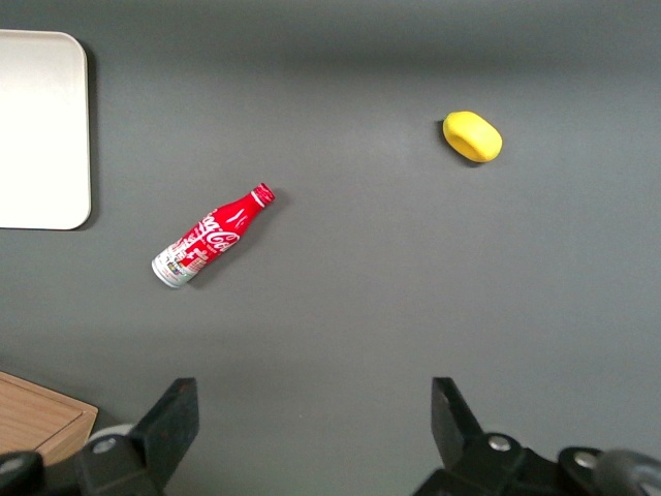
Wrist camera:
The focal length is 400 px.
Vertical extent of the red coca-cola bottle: 2.0 in.
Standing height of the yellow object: 2.1 in.
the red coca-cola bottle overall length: 7.6 in.
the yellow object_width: 2.0 in.
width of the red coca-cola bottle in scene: 1.9 in.
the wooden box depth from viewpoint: 20.0 in.
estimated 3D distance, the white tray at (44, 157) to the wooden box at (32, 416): 13.7 in.
